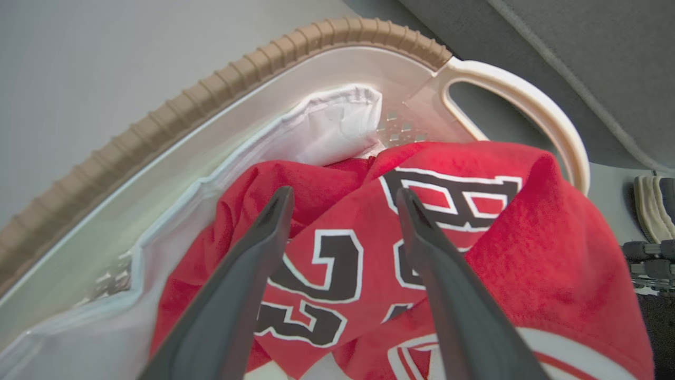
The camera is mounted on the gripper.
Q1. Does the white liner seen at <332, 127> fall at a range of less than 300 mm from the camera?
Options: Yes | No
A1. Yes

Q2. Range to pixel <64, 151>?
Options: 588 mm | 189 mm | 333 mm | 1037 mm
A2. 189 mm

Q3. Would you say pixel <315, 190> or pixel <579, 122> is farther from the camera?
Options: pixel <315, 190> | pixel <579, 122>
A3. pixel <579, 122>

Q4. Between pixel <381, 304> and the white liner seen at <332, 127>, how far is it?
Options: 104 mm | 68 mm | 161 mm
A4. 104 mm

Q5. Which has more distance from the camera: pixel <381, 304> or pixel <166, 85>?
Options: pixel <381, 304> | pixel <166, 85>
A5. pixel <166, 85>

